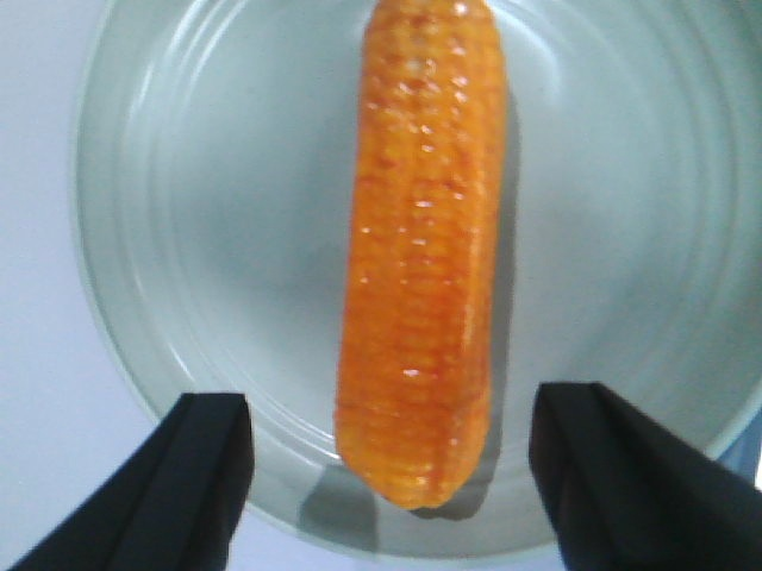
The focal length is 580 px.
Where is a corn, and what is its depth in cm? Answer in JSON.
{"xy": [411, 416], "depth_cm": 14.0}
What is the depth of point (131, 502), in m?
0.083
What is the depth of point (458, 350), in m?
0.139
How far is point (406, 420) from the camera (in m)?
0.140
